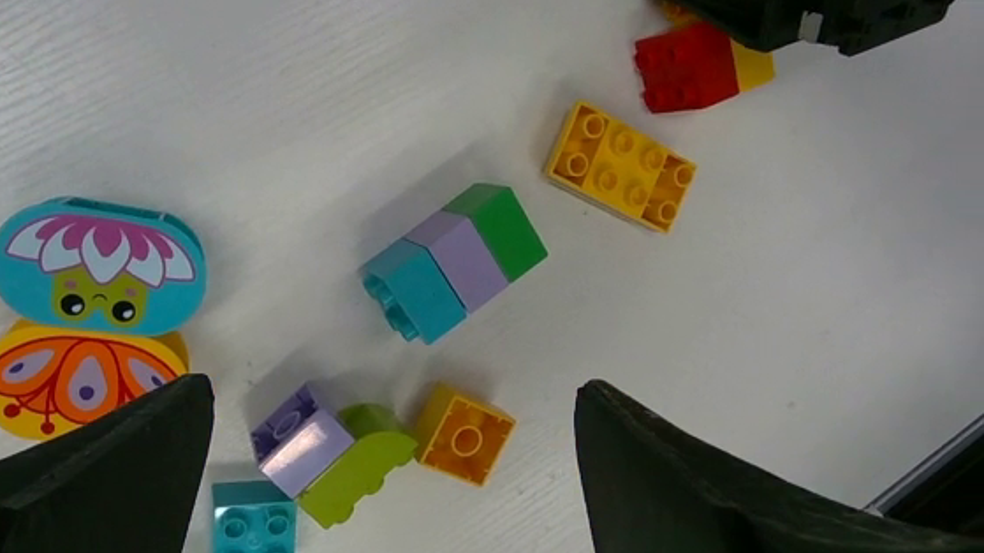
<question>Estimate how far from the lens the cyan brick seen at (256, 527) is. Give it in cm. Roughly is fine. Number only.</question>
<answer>26</answer>
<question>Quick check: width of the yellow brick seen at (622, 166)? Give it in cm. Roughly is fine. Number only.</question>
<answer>3</answer>
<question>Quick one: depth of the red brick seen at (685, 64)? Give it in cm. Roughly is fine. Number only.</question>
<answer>27</answer>
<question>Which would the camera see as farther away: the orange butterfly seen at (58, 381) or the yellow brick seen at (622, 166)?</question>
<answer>yellow brick</answer>
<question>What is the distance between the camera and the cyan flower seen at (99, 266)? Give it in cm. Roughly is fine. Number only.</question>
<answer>21</answer>
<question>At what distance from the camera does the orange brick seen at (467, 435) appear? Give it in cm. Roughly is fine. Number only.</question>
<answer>28</answer>
